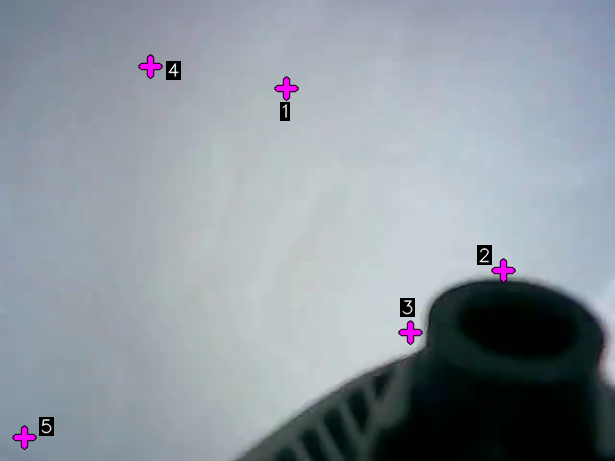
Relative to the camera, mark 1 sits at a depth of 256 millimetres.
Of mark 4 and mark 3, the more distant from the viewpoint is mark 4.
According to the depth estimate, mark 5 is 195 millimetres from the camera.
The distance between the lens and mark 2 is 222 millimetres.
